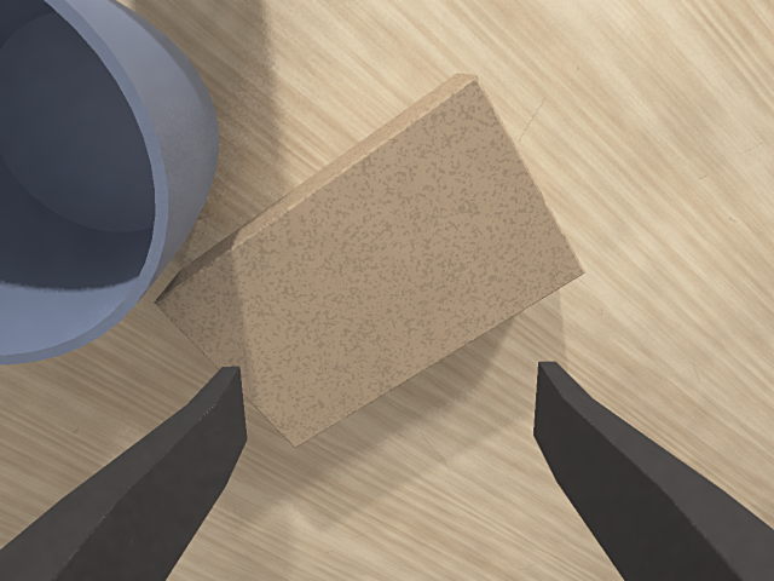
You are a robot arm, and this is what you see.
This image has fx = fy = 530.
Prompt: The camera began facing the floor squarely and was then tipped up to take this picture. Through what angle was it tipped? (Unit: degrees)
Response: 24

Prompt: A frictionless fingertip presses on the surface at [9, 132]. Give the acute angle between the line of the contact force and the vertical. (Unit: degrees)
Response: 0

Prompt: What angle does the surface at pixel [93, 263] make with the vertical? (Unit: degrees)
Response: 7

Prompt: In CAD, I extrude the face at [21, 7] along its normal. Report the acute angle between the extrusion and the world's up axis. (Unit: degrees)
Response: 81

